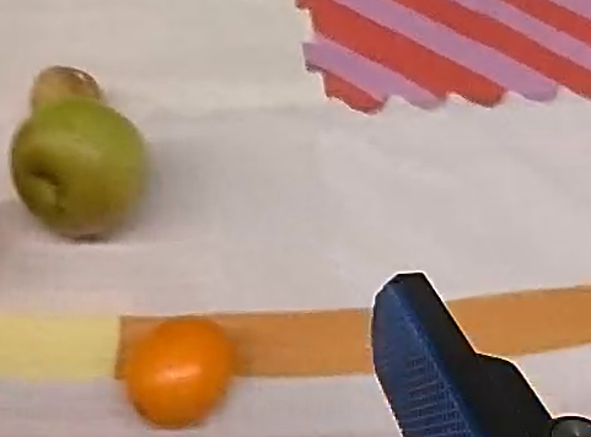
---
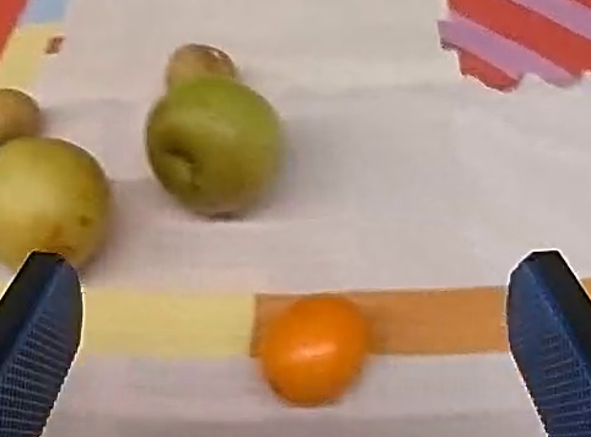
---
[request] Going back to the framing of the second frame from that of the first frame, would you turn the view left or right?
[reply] Left
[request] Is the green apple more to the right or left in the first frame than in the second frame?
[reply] Left
